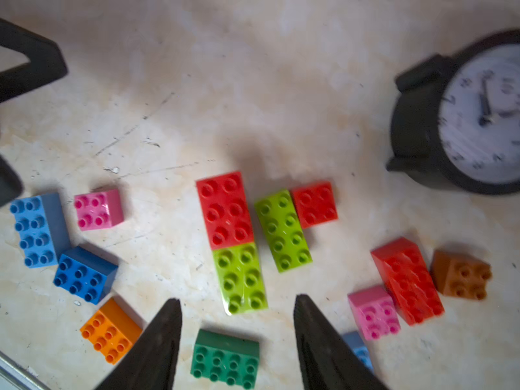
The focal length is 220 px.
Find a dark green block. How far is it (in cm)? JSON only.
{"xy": [225, 358], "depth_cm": 20.8}
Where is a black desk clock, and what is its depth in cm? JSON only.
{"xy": [478, 114], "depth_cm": 16.3}
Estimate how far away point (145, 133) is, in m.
0.209
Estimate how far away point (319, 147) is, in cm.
19.9
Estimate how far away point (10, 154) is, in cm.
22.0
